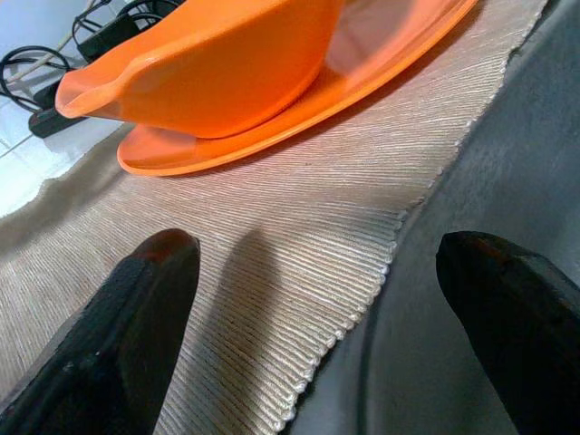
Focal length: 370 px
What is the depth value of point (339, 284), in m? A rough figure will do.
0.09 m
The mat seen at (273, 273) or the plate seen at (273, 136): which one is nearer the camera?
the mat
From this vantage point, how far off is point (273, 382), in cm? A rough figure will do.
8 cm
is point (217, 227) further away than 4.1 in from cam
yes
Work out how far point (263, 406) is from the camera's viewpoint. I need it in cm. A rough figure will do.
8 cm
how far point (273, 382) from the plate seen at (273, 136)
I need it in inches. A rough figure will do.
4 in
